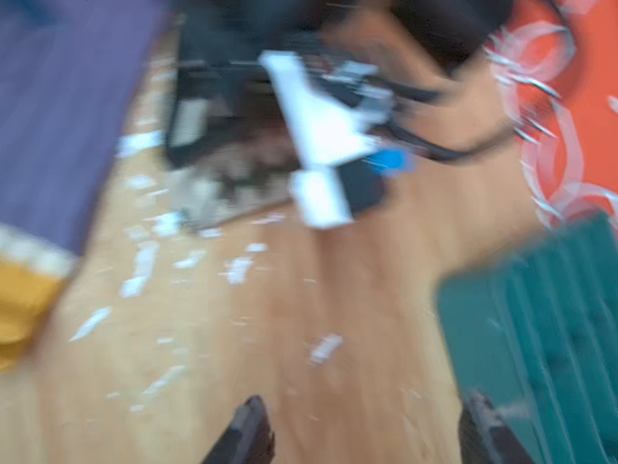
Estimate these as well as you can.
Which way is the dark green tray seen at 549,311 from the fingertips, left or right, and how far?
19.7 centimetres right

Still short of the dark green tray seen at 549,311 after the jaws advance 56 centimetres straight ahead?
no

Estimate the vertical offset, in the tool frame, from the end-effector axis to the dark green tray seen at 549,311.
21.4 centimetres down

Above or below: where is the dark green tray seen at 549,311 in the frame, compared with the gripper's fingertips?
above

